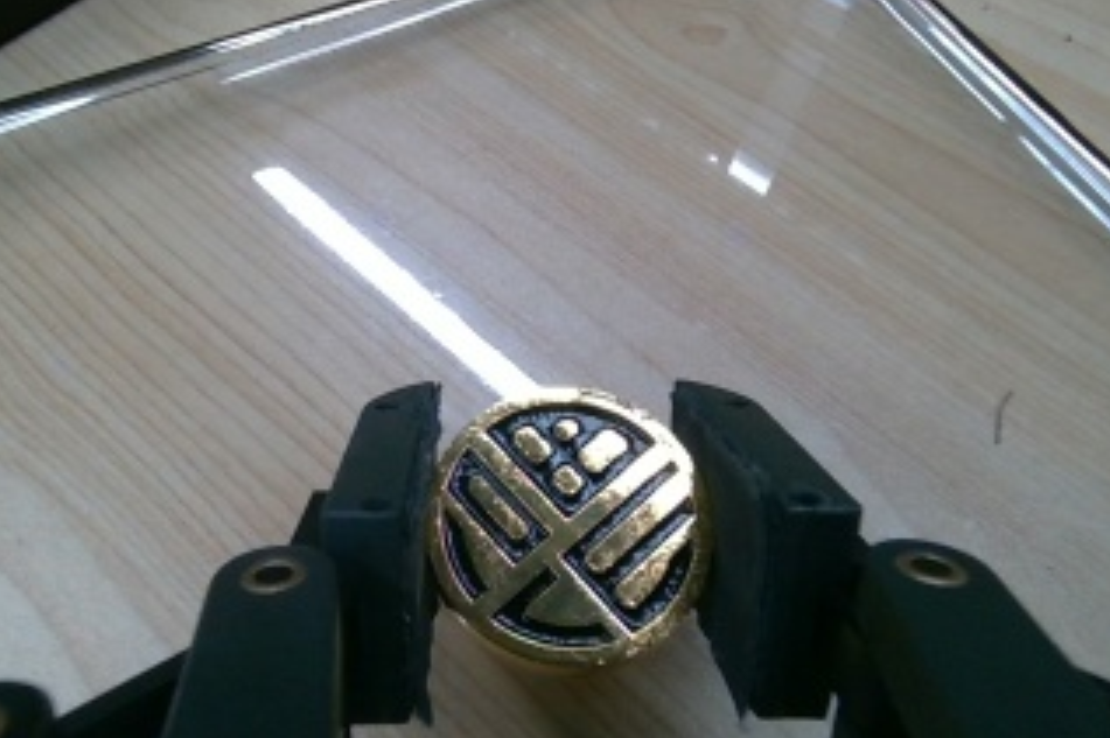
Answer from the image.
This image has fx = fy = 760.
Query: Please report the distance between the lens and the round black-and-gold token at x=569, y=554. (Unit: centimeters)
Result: 7.1 centimeters
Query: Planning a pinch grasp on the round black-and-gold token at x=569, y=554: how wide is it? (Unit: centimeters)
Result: 2.6 centimeters
